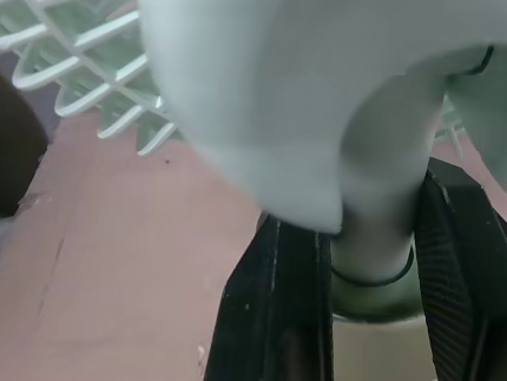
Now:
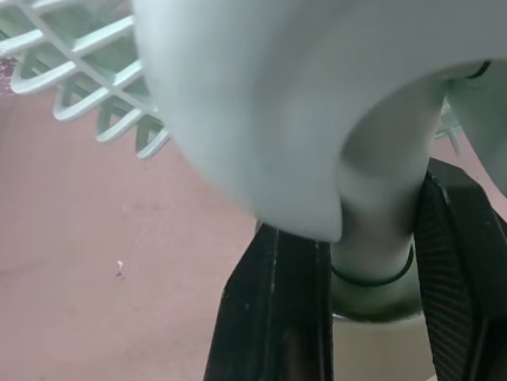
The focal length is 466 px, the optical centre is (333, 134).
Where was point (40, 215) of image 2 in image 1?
[122, 283]
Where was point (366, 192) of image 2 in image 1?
moved
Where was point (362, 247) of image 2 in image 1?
on the gripper
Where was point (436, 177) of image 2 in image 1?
on the gripper
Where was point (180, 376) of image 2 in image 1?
out of view
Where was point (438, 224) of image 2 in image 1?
on the gripper
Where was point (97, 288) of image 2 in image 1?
out of view
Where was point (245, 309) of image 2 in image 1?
on the gripper
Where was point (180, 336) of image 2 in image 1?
out of view
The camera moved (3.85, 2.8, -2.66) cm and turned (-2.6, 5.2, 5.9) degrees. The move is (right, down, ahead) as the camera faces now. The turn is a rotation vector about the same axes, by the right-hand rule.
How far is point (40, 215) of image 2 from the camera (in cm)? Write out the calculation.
Same point in image 1: (122, 283)
Lens distortion: small
Without the rotation = (122, 283) rotated by (2.6, -5.2, -5.9) degrees = (89, 290)
Disparity in y = 290 - 215 = 75 px
Pixels from centre = 290 - 134 = 156 px
Depth = (focal length × move down - pixels from centre × move ahead) / disparity = (466 × 2.8 - 156 × (-2.66)) / 75 = (1304.8 - (-414.96)) / 75 = 1719.76 / 75 = 22.9 cm
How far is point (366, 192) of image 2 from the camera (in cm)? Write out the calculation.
Same point in image 1: it moved, so can't triangulate
Estimated depth ≈ 7.2 cm
